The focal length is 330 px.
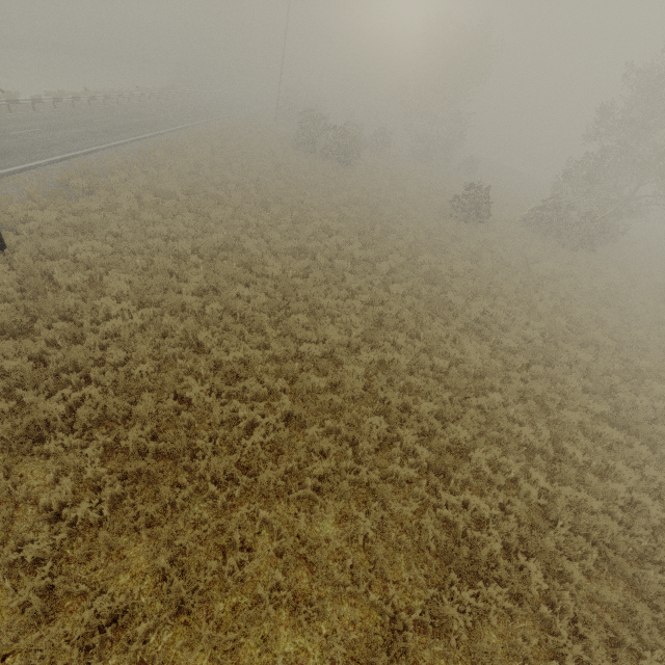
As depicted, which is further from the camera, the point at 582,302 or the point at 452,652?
the point at 582,302

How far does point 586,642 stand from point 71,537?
8412 mm

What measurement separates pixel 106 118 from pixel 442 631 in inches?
1359

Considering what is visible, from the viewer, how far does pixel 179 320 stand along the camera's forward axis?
9.40 metres

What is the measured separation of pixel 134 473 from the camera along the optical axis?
604cm

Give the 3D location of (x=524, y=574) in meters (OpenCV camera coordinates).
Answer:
(3.38, 4.26, 5.86)

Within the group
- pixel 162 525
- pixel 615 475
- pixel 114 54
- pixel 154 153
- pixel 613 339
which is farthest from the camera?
pixel 114 54

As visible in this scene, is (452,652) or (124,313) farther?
(124,313)

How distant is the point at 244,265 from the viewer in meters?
12.8

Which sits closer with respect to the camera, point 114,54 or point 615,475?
point 615,475

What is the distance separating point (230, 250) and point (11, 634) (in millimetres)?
11372

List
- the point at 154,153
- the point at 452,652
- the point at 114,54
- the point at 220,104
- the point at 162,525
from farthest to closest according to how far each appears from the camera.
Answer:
1. the point at 114,54
2. the point at 220,104
3. the point at 154,153
4. the point at 162,525
5. the point at 452,652

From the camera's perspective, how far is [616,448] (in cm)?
888

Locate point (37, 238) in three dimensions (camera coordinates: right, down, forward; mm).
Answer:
(-9614, -3069, 10852)

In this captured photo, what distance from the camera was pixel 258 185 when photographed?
68.8 feet

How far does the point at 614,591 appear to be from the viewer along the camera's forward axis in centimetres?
585

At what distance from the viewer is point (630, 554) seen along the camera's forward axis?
22.9 feet

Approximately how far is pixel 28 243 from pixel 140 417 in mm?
7729

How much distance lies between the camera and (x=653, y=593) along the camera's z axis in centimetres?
613

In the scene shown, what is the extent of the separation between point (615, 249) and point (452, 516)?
3037 cm

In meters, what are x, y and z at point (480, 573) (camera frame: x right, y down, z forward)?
(2.48, 4.03, 5.57)

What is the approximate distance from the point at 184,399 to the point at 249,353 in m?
2.12
